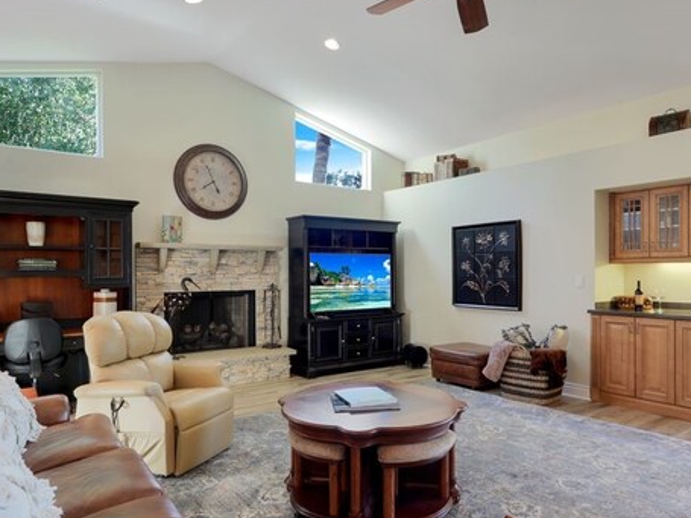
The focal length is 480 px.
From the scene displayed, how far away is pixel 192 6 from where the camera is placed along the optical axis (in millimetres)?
4433

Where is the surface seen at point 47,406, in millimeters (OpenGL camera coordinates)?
(-1688, -843, -2798)

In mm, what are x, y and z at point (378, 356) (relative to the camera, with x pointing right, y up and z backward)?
(470, -1344, -6527)

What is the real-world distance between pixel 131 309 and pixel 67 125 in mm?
2058

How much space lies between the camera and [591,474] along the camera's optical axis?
2895 millimetres

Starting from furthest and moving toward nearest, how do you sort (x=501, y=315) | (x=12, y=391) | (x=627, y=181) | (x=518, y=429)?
(x=501, y=315) → (x=627, y=181) → (x=518, y=429) → (x=12, y=391)

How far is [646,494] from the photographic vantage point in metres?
2.61

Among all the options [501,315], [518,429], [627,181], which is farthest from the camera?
[501,315]

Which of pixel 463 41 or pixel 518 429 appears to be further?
pixel 463 41

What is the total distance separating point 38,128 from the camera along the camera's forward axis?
5178 mm

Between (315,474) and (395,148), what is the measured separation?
5.40 meters

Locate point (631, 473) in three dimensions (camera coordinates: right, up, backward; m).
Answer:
(1.82, -1.37, -2.89)

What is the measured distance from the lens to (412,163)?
7498 mm

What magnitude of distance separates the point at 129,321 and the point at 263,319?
9.26 feet

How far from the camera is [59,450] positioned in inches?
90.8

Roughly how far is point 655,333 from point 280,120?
5.09 metres

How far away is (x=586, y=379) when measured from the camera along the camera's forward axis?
187 inches

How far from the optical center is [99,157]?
17.7ft

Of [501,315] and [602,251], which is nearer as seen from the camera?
[602,251]

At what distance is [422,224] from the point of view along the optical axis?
22.2 ft

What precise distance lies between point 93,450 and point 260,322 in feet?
13.1

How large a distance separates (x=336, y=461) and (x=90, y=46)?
15.3 feet

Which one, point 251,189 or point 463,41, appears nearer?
point 463,41
